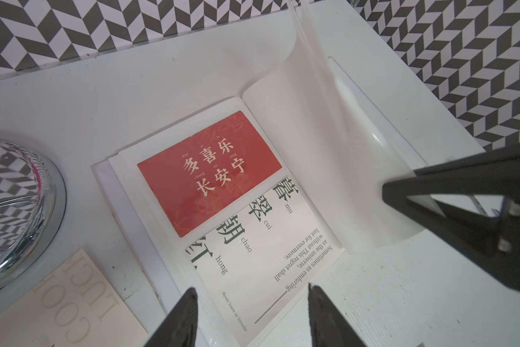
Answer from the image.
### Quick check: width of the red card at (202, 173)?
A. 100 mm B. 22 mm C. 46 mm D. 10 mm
A

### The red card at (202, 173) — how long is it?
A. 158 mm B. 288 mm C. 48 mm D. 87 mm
A

